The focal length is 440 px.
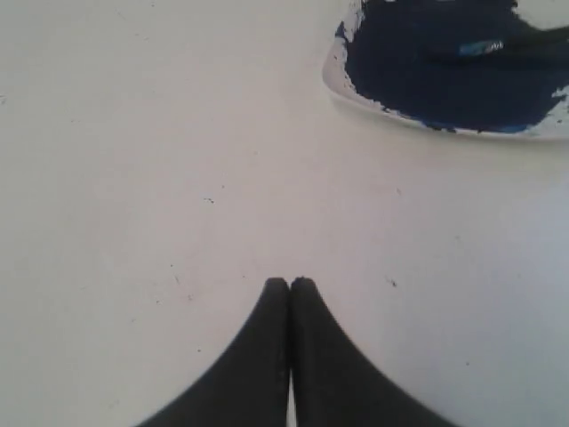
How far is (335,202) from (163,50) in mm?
265

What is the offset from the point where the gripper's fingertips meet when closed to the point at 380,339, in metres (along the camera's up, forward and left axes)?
(-0.053, 0.135, -0.054)

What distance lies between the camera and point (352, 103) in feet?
1.165

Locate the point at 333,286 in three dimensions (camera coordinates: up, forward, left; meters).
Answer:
(-0.059, 0.278, -0.032)

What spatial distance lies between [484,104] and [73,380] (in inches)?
14.05

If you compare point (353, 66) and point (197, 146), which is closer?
point (197, 146)

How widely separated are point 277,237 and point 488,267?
137 mm

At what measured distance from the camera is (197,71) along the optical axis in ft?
1.426

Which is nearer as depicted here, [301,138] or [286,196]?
[286,196]

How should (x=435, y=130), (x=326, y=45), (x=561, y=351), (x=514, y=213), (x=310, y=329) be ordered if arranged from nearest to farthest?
(x=310, y=329) → (x=561, y=351) → (x=514, y=213) → (x=435, y=130) → (x=326, y=45)

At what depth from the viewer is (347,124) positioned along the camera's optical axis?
0.375 m

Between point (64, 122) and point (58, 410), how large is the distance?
0.823 feet

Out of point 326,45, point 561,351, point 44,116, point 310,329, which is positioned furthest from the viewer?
point 326,45

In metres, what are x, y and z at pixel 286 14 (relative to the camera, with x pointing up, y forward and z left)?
(0.198, 0.488, -0.004)

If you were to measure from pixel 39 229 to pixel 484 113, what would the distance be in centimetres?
35.5

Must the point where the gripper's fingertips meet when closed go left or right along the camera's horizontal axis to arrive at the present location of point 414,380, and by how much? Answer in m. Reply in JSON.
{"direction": "right", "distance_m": 0.070}

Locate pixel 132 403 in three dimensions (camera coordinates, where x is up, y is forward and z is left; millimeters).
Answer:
(-116, 243, 83)

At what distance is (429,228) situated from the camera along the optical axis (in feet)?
0.991

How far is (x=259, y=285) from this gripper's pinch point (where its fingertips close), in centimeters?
16.6

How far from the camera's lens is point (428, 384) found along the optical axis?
239 mm

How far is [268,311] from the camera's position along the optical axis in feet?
0.311

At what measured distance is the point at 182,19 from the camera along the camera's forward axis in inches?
19.53

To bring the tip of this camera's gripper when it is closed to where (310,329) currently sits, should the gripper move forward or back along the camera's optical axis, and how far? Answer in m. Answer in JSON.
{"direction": "back", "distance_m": 0.032}

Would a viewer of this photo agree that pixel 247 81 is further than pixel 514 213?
Yes

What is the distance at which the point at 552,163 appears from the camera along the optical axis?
335mm

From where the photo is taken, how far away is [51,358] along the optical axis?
0.861 ft

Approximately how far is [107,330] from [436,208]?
233 millimetres
